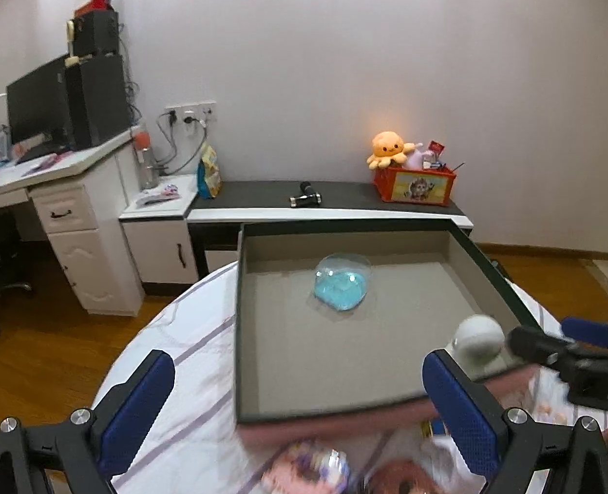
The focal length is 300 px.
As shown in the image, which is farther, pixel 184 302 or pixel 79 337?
pixel 79 337

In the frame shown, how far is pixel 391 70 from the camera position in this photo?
44.37 inches

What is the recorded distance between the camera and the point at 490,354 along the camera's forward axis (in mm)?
200

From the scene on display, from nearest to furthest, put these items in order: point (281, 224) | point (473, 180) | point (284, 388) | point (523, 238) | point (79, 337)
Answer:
point (284, 388) → point (281, 224) → point (79, 337) → point (473, 180) → point (523, 238)

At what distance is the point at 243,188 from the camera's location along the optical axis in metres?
1.314

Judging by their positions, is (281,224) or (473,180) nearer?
(281,224)

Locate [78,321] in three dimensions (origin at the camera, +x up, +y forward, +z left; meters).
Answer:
(-0.339, 1.111, 1.080)

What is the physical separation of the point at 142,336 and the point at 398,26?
1412 millimetres

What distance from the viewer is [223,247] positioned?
3.860 feet

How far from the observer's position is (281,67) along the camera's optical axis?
1120mm

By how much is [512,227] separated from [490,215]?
23.1 centimetres

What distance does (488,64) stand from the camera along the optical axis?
1.062 m

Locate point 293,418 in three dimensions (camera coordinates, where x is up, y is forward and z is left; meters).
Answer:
(-0.106, 0.164, 0.006)

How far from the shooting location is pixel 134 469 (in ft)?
0.510

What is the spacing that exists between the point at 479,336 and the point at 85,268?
1304mm

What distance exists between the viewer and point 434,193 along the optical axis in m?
1.228

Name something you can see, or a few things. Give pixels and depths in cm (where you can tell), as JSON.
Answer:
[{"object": "clear teal-bottomed case", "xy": [342, 281]}, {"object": "pink toy", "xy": [308, 481], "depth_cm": 15.2}, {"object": "dark-rimmed grey tray", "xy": [245, 335]}, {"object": "low cabinet", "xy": [328, 208], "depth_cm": 117.4}, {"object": "desk", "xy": [38, 178]}]

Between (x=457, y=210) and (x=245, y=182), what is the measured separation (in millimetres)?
986
